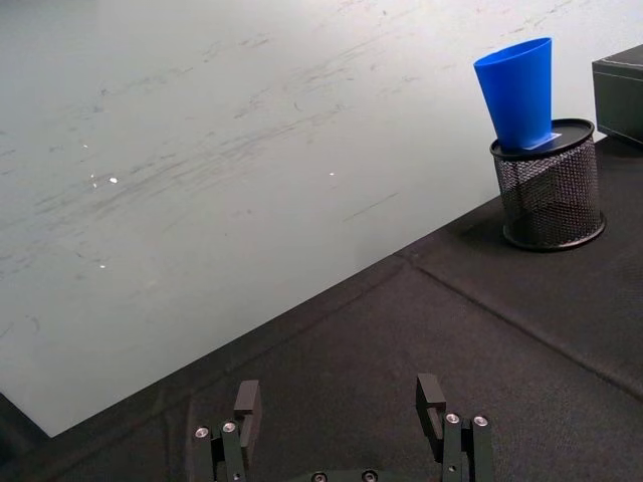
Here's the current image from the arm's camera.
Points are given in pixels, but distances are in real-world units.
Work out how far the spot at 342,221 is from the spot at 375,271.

0.293 metres.

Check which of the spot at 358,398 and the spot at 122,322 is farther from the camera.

The spot at 122,322.

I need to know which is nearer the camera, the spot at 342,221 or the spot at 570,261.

The spot at 570,261.

